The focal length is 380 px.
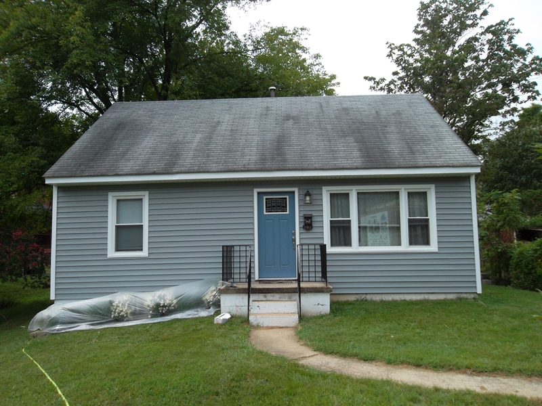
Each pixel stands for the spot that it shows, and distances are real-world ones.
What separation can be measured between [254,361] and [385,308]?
3.45 m

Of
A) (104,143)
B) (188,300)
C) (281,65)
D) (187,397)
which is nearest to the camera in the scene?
(187,397)

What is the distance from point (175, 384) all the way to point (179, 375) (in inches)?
7.1

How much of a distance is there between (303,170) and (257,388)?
4.59 m

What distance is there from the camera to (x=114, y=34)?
15.7 metres

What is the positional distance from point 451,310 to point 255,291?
3472mm

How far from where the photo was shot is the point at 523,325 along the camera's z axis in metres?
5.75

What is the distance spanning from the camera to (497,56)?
2094cm

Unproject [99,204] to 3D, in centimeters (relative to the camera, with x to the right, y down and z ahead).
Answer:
(-362, 2, 812)

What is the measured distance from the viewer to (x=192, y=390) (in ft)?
12.7

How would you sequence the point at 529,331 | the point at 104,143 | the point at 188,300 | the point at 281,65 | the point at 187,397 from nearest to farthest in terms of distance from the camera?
the point at 187,397 < the point at 529,331 < the point at 188,300 < the point at 104,143 < the point at 281,65

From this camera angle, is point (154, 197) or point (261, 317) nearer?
point (261, 317)

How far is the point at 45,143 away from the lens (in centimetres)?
1230

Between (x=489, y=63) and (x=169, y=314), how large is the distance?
21.8 metres

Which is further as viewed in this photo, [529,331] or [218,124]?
[218,124]

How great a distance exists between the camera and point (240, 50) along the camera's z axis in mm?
18562

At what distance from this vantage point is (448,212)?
7.80 meters

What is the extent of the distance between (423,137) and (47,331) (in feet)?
27.6

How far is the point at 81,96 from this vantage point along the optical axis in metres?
14.9

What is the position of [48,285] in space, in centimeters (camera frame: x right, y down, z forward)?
(-625, 231, 1077)

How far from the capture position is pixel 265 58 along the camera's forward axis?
19.1 meters

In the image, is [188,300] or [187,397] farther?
[188,300]

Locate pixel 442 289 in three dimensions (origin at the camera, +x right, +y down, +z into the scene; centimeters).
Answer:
(345, 174, 773)
